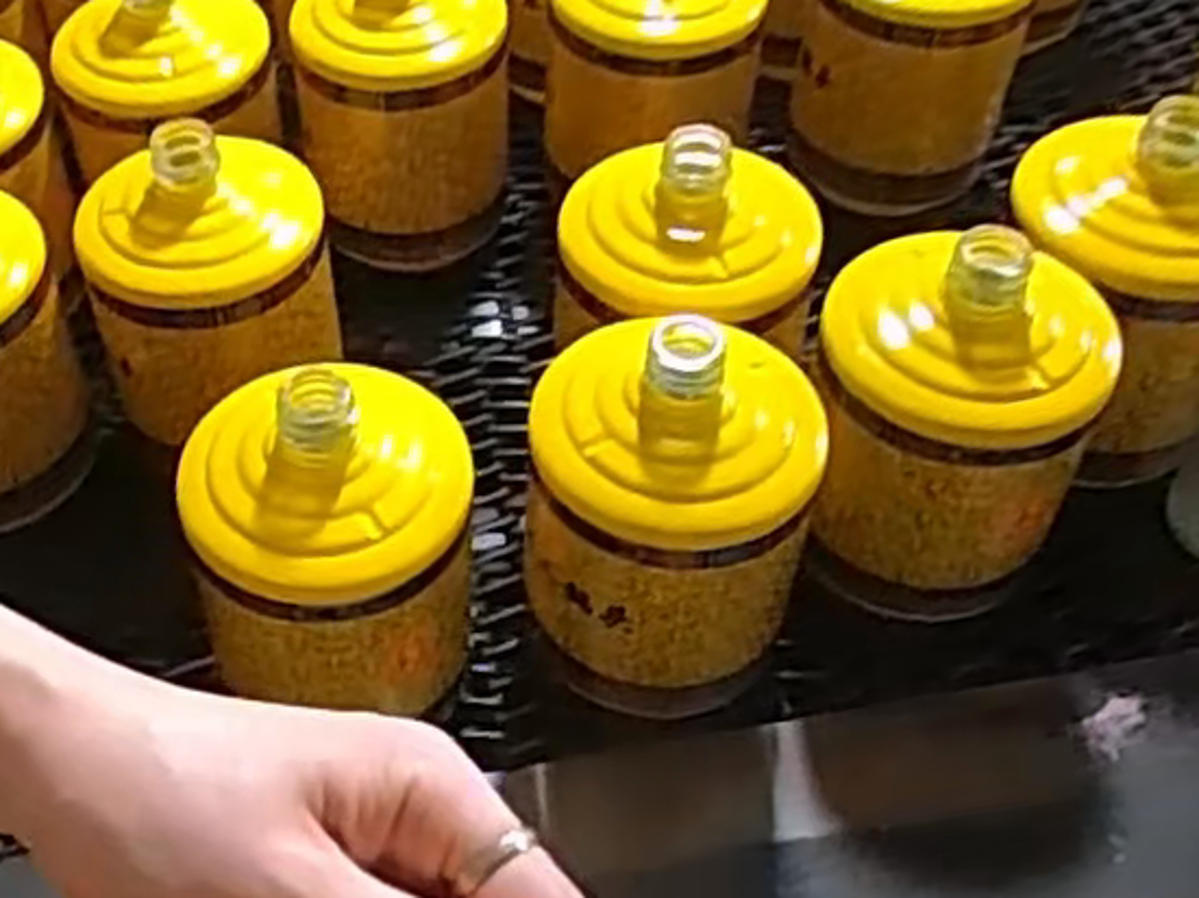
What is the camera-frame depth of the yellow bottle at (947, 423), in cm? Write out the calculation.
Edges: (964, 231), (964, 617)
Physical size across the view ≈ 14.3 cm
Size in the image = 617 - 231 = 386 px
Focal length ≈ 1460 px
Depth = focal length * physical size / size in the image = 1460 * 14.3 / 386 = 54.1 cm
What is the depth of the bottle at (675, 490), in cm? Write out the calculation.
Edges: (675, 314), (675, 717)
Physical size across the view ≈ 14.3 cm
Size in the image = 717 - 314 = 403 px
Depth = focal length * physical size / size in the image = 1460 * 14.3 / 403 = 51.8 cm
